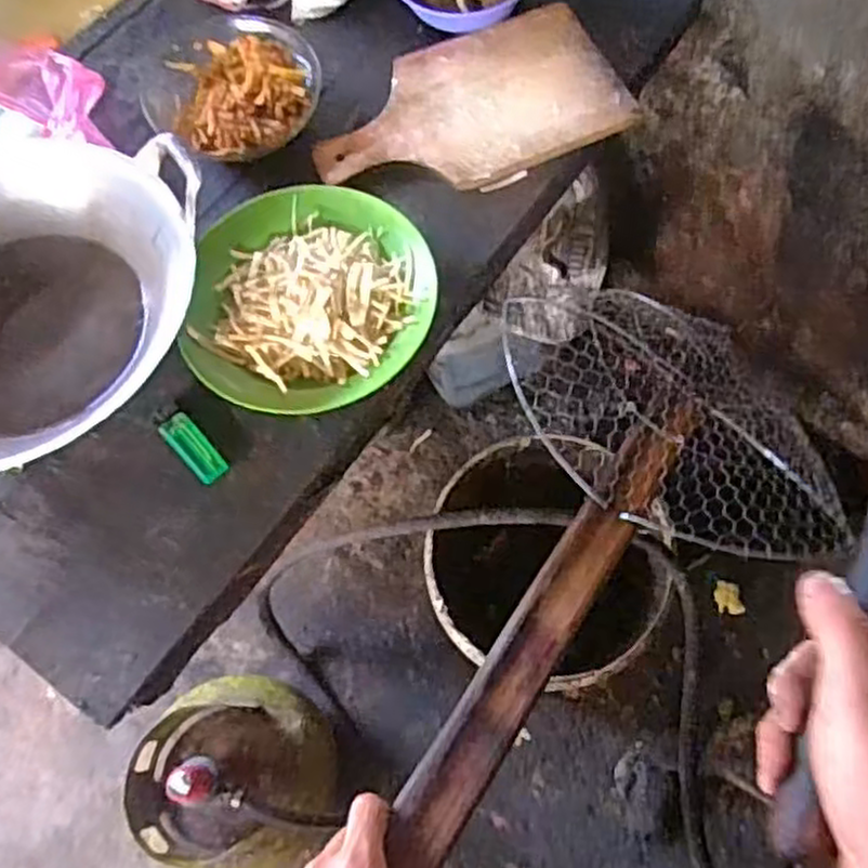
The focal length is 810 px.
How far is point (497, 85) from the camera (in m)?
0.783
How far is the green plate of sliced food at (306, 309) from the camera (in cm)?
68.2
